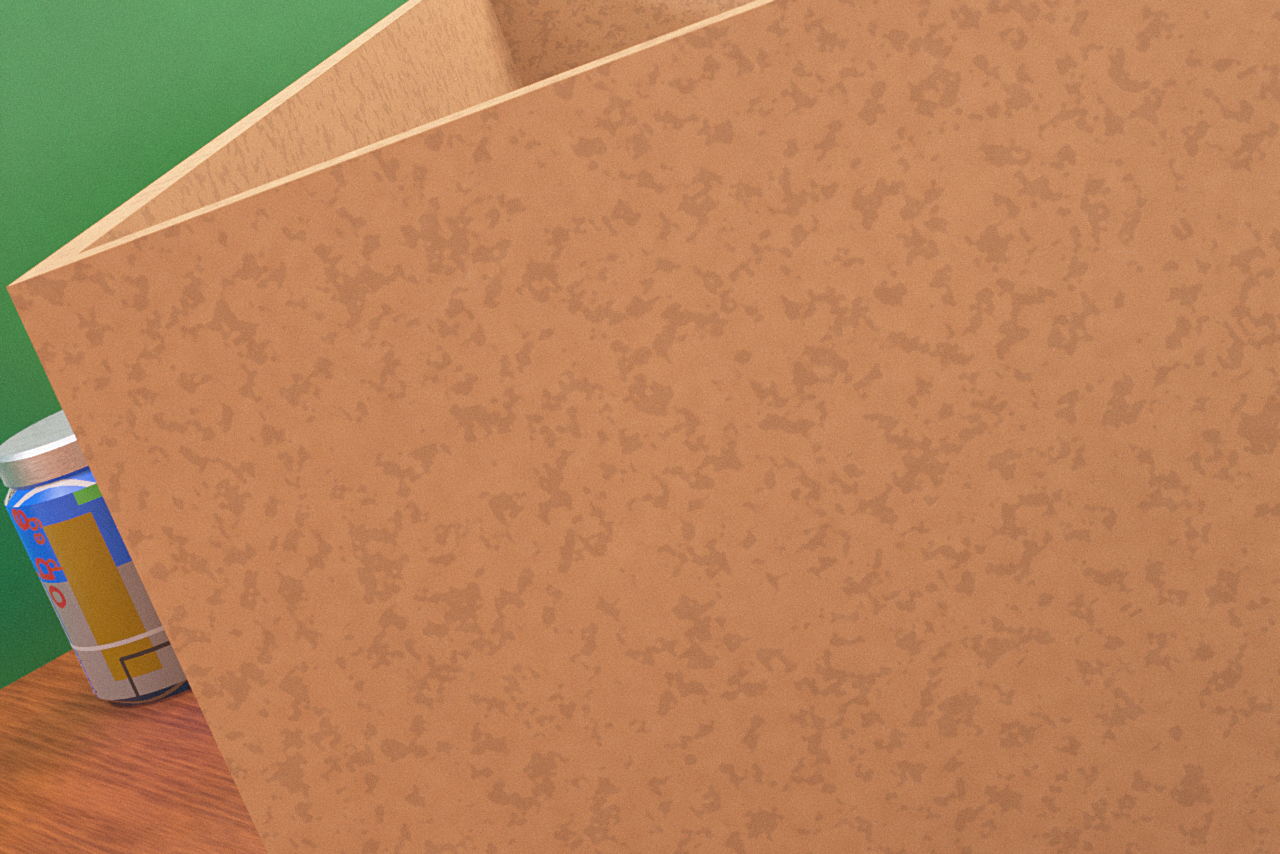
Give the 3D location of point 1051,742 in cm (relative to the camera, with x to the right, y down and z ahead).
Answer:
(7.6, 5.8, 41.8)

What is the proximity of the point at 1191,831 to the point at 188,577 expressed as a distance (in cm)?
19.1

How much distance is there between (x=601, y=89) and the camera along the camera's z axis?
38.8 cm

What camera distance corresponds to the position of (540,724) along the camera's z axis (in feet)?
1.386

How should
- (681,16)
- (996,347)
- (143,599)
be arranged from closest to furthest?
(996,347), (143,599), (681,16)

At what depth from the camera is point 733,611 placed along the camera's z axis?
0.414 meters

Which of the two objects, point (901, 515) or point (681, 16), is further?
point (681, 16)

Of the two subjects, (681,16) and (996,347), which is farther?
(681,16)

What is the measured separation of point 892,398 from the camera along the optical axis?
401 millimetres

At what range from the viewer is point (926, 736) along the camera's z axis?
41.9 centimetres

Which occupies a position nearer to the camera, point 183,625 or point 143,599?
point 183,625

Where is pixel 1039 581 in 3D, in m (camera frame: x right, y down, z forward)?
(0.072, 0.028, 0.409)

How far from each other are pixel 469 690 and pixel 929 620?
0.281 ft

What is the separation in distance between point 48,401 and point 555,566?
66.3 cm

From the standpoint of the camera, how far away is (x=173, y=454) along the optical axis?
41.1 cm

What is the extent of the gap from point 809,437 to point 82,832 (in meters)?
0.475

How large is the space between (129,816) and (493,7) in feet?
1.245

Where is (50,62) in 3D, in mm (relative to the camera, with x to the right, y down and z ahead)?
(-266, -165, 1025)

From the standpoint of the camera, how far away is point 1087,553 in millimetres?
407

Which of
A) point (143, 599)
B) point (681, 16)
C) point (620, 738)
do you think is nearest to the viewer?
point (620, 738)

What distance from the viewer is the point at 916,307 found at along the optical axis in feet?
1.298

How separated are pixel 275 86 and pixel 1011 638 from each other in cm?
74.7

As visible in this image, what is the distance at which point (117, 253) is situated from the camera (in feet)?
1.315
